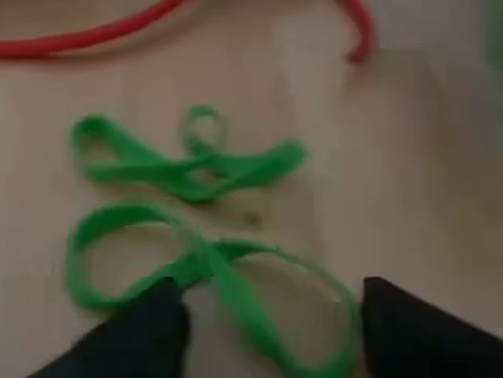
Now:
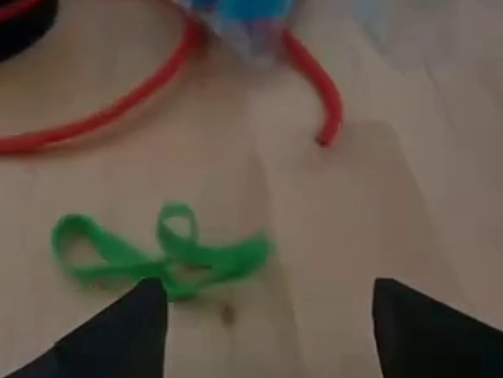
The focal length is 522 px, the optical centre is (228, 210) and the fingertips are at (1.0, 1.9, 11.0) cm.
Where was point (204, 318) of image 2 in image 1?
[227, 221]
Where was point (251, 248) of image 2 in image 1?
[279, 158]
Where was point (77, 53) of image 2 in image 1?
out of view
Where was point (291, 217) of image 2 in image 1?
[321, 130]
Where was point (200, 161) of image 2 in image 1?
[227, 72]
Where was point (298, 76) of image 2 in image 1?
out of view
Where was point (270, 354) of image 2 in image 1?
[297, 259]
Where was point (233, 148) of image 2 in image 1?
[262, 62]
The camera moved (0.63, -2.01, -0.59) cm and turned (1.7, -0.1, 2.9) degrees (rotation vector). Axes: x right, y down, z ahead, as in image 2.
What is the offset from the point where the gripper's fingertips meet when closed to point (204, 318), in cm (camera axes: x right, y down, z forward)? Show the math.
In image 1: (227, 221)
Lens distortion: small
With the camera's turn undone = (227, 221) rotated by (-1.7, 0.1, -2.9) degrees = (229, 237)
Disparity in y = 237 - 318 = -81 px
Pixels from centre = 237 - 210 = 27 px
Depth = (focal length × move down - pixels from centre × move ahead) / disparity = (522 × (-2.01) - 27 × (-0.59)) / (-81) = (-1049.22 - (-15.93)) / (-81) = -1033.29 / (-81) = 12.8 cm
Right of the camera = (x - centre x) × depth / focal length = (204 - 228) × 12.8 / 522 = -0.6 cm
Down from the camera = (y - centre y) × depth / focal length = (318 - 210) × 12.8 / 522 = 2.6 cm
Offset = (right, down, depth) - fingertips = (-0.6, 2.6, 12.8) - (1.0, 1.9, 11.0) = (-1.6, 0.7, 1.8) cm
Between the fingers? maybe
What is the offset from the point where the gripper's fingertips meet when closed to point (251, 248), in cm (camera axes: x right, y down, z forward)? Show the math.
In image 1: (279, 158)
Lens distortion: small
With the camera's turn undone = (279, 158) rotated by (-1.7, 0.1, -2.9) degrees = (277, 171)
Disparity in y = 171 - 248 = -77 px
Pixels from centre = 171 - 210 = -39 px
Depth = (focal length × move down - pixels from centre × move ahead) / disparity = (522 × (-2.01) - (-39) × (-0.59)) / (-77) = (-1049.22 - 23.01) / (-77) = -1072.23 / (-77) = 13.9 cm
Right of the camera = (x - centre x) × depth / focal length = (251 - 228) × 13.9 / 522 = 0.6 cm
Down from the camera = (y - centre y) × depth / focal length = (248 - 210) × 13.9 / 522 = 1.0 cm
Offset = (right, down, depth) - fingertips = (0.6, 1.0, 13.9) - (1.0, 1.9, 11.0) = (-0.4, -0.9, 2.9) cm
Between the fingers? no
